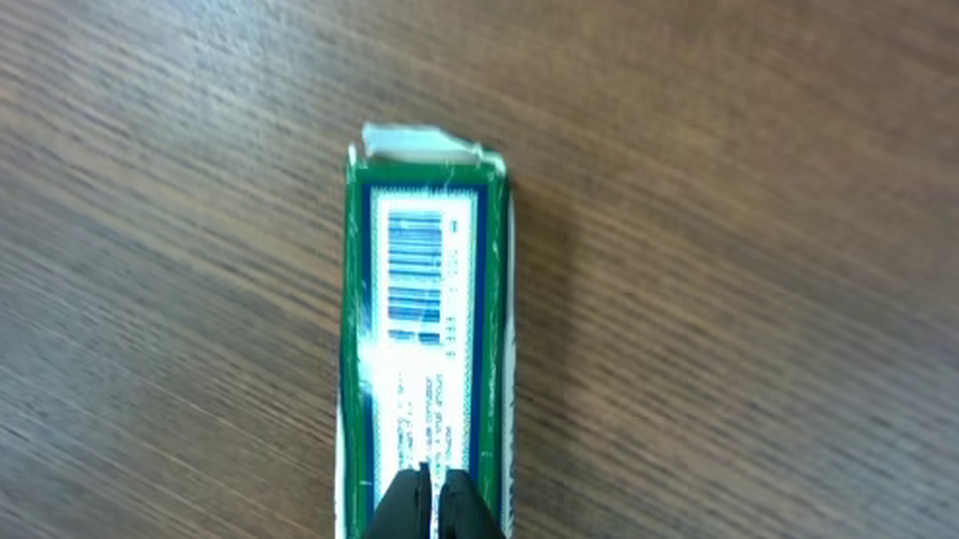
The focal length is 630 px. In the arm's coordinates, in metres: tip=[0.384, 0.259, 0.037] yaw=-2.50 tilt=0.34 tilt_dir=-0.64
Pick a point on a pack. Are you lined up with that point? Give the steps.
Pack: pixel (423, 386)
Spot straight below the gripper: (442, 459)
Offset right in the image ≈ -0.003 m
Offset up in the image ≈ 0.012 m
Image right, in the arm's axes = (cos(yaw), sin(yaw)) = (cos(-2.50), sin(-2.50)) = (-0.801, -0.598)
Image up, in the arm's axes = (-sin(yaw), cos(yaw)) = (0.598, -0.801)
Move = offset right × image right + offset up × image up = -0.003 × (-0.801, -0.598) + 0.012 × (0.598, -0.801) = (0.010, -0.008) m
Target = tip + move = (0.384, 0.259) + (0.010, -0.008) = (0.394, 0.251) m
Length of the move = √(0.010² + (-0.008)²) = 0.013 m
Lined up (within 0.02 m)? 0.013 < 0.02, so yes
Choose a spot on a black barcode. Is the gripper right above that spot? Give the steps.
Black barcode: pixel (415, 270)
Spot straight below the gripper: (442, 459)
Offset right in the image ≈ -0.004 m
Offset up in the image ≈ 0.033 m
Image right, in the arm's axes = (cos(yaw), sin(yaw)) = (cos(-2.50), sin(-2.50)) = (-0.801, -0.598)
Image up, in the arm's axes = (-sin(yaw), cos(yaw)) = (0.598, -0.801)
Move = offset right × image right + offset up × image up = -0.004 × (-0.801, -0.598) + 0.033 × (0.598, -0.801) = (0.023, -0.024) m
Target = tip + move = (0.384, 0.259) + (0.023, -0.024) = (0.407, 0.235) m
Length of the move = √(0.023² + (-0.024)²) = 0.033 m
Lined up (within 0.02 m)? 0.033 ≥ 0.02, so no
